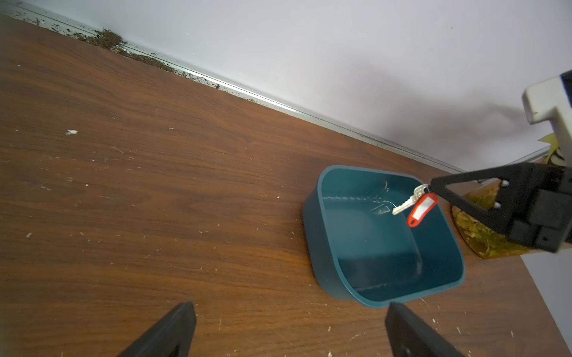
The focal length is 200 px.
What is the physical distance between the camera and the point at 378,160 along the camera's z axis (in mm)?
439

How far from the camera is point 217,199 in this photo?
0.254 m

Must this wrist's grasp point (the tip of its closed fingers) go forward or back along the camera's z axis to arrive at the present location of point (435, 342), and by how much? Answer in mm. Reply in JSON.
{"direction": "back", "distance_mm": 28}

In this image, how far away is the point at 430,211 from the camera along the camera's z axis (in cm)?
34.0

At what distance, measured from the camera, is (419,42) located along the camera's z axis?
0.316m

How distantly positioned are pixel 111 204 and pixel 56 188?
46 millimetres

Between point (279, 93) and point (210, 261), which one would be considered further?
point (279, 93)

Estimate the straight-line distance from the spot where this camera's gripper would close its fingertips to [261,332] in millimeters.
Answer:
148

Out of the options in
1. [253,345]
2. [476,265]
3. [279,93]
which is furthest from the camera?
[476,265]

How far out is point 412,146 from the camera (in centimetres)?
52.0

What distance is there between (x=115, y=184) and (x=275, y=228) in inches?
7.26

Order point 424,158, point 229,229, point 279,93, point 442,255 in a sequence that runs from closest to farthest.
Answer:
point 229,229
point 442,255
point 279,93
point 424,158

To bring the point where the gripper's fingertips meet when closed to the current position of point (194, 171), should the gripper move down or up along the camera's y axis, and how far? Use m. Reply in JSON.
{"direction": "up", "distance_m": 0.076}

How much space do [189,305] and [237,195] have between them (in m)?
0.184

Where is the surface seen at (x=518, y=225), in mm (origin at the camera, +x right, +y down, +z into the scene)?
(203, 26, 175)

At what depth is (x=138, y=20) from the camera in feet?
0.943

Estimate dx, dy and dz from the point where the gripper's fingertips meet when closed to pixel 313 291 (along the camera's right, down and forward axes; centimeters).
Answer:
(3.5, 6.7, 15.9)

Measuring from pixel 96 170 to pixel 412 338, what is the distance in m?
0.292

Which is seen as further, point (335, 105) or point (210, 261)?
point (335, 105)

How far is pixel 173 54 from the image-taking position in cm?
32.6

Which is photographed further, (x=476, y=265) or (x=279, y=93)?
(x=476, y=265)

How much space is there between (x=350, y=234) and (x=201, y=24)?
368mm

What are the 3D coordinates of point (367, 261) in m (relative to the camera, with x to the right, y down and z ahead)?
(0.122, 0.098, 0.304)

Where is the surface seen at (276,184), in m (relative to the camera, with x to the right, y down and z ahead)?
(-0.014, -0.012, 0.303)

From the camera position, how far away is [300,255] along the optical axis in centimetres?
26.8

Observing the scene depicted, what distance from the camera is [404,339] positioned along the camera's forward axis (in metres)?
0.078

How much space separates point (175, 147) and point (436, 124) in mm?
531
